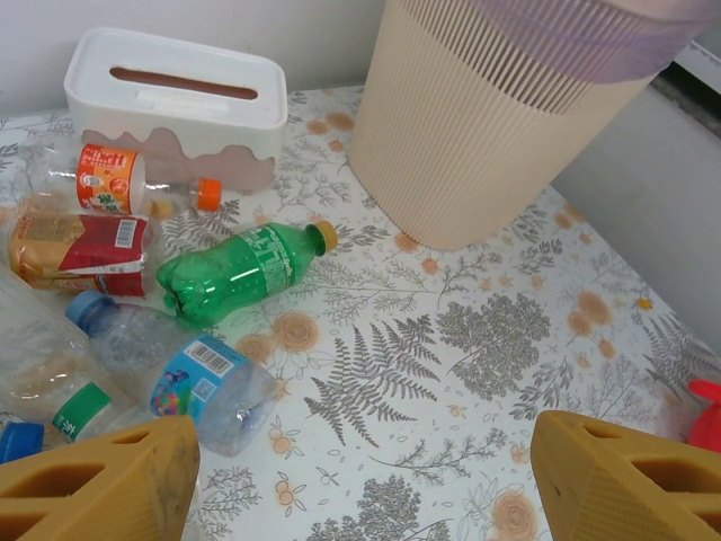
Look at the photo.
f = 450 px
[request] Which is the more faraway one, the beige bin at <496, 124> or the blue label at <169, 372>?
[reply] beige bin
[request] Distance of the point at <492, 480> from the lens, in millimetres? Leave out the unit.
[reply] 367
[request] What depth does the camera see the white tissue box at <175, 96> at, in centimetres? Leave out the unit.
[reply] 40.3
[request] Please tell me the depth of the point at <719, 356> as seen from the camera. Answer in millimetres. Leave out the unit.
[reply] 546
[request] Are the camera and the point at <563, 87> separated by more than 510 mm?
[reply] no
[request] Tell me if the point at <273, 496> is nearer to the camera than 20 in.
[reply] yes
